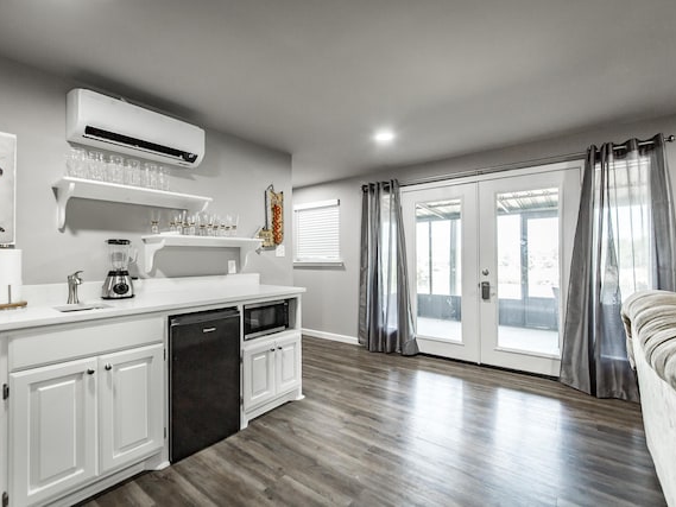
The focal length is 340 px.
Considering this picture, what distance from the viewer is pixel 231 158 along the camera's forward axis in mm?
3217

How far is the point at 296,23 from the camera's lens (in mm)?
1741

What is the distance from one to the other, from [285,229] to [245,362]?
1583mm

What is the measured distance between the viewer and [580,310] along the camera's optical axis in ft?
10.6

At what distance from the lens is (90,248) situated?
2.25 m

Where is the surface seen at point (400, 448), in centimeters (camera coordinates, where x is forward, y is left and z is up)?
(220, -40, -124)

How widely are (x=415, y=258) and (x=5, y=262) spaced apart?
12.4ft

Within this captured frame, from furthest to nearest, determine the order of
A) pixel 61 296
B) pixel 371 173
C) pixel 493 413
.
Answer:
pixel 371 173
pixel 493 413
pixel 61 296

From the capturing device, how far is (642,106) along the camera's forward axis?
2.79 meters

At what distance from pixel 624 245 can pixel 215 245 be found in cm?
355

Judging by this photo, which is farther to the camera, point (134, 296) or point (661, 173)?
point (661, 173)

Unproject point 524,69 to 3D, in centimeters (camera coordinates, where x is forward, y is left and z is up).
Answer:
(221, -118, 117)

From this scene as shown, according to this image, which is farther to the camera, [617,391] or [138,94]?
[617,391]

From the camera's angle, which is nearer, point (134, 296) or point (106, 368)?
point (106, 368)

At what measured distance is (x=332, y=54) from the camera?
2003 mm

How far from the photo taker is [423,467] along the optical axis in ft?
6.57

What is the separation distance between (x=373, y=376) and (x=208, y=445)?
1.77m

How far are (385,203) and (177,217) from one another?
2.68 meters

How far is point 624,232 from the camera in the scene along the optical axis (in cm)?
306

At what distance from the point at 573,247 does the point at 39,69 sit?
173 inches

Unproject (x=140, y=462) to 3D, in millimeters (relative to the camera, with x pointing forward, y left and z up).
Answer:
(1930, 1118, -1183)

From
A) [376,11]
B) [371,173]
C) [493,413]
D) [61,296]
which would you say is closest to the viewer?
[376,11]

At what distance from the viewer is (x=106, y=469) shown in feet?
5.74
